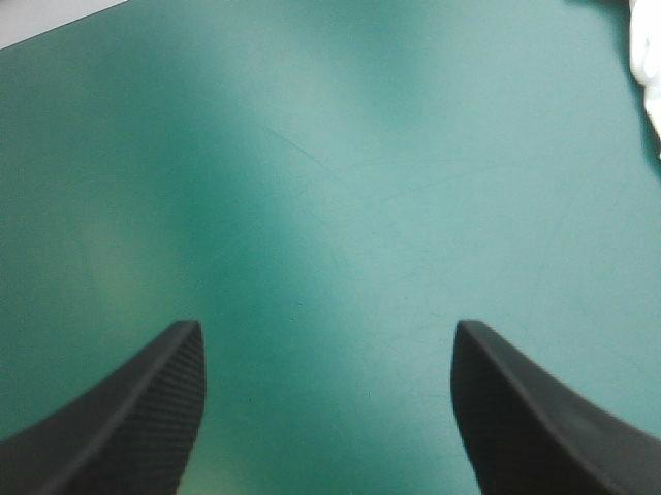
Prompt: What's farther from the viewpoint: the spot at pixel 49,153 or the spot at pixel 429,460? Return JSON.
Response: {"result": "spot at pixel 49,153"}

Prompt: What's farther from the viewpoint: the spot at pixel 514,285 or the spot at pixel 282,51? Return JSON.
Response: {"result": "spot at pixel 282,51"}

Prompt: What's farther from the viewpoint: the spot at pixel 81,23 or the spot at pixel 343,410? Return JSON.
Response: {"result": "spot at pixel 81,23"}

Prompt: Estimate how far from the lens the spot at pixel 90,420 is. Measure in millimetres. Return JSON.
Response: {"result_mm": 76}

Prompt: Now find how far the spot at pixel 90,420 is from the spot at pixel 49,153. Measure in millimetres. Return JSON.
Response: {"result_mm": 544}

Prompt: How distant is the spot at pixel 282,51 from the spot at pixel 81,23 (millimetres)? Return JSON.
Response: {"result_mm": 261}

